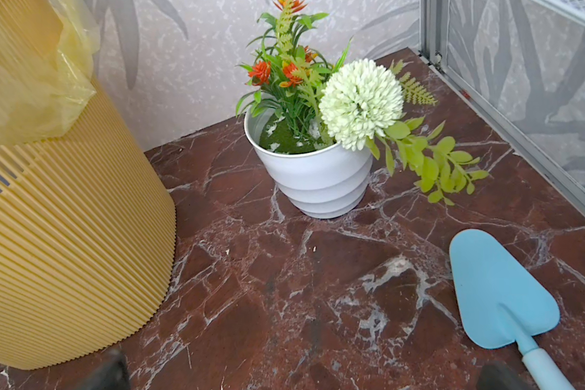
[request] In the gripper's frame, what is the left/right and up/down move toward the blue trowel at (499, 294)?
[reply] Move 172 millimetres right and 128 millimetres down.
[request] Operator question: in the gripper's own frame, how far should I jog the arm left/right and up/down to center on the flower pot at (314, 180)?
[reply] Move the gripper 19 millimetres right and 63 millimetres down.
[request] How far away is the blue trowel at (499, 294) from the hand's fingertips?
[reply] My estimate: 266 millimetres.
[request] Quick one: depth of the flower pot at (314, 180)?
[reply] 328 millimetres or so.
